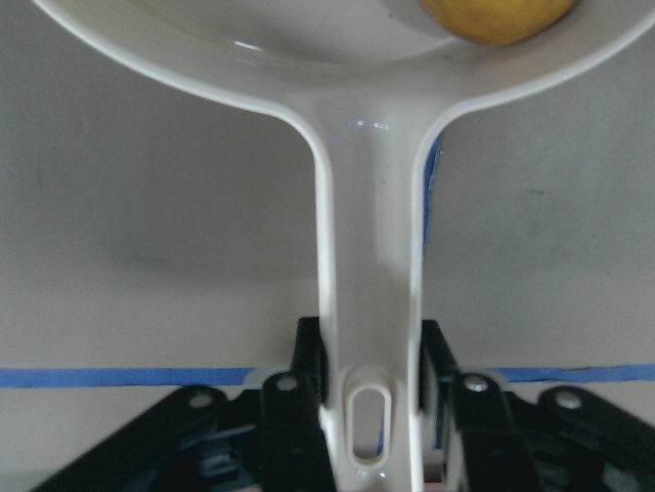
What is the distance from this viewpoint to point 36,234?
19.4cm

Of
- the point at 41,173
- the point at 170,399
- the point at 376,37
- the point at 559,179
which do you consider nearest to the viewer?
the point at 170,399

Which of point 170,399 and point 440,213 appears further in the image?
point 440,213

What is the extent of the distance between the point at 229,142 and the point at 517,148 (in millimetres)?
122

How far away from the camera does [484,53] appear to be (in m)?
0.154

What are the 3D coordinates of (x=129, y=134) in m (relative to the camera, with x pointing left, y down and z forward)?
(0.080, -0.043, 0.186)

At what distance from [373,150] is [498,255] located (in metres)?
0.104

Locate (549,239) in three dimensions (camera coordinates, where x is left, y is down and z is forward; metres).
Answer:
(-0.100, -0.003, 0.218)

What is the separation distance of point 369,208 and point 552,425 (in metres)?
0.074

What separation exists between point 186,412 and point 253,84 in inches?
3.70

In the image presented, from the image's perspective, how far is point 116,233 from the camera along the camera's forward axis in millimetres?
197

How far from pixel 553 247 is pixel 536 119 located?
2.34 inches

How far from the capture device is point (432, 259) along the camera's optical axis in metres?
0.214

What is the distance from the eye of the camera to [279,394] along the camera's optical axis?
0.338 ft

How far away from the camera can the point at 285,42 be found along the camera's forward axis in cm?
16.3

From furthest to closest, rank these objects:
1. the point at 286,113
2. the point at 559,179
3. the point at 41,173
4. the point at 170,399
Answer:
the point at 559,179
the point at 41,173
the point at 286,113
the point at 170,399

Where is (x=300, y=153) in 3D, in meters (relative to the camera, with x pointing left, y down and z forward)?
(0.013, -0.038, 0.195)

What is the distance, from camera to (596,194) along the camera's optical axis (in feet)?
0.705

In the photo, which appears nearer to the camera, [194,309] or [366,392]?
[366,392]

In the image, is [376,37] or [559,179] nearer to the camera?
[376,37]

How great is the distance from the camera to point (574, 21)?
0.142m

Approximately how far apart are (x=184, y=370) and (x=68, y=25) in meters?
0.149

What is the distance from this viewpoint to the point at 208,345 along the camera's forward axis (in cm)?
21.5
